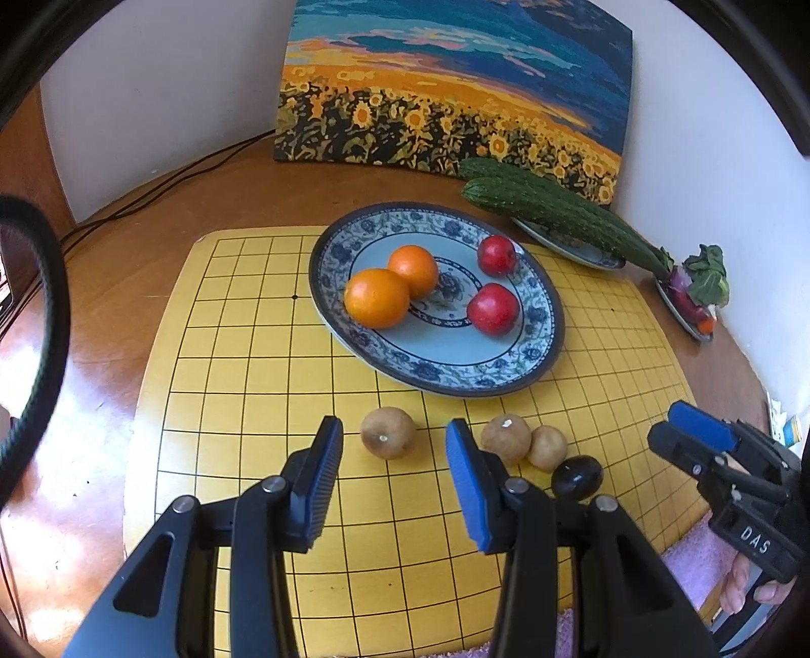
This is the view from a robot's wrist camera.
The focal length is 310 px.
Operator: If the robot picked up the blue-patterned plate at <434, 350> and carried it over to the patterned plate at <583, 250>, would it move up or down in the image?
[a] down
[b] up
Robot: b
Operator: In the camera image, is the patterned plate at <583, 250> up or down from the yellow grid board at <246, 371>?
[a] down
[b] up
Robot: b
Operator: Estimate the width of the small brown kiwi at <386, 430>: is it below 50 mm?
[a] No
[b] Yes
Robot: b
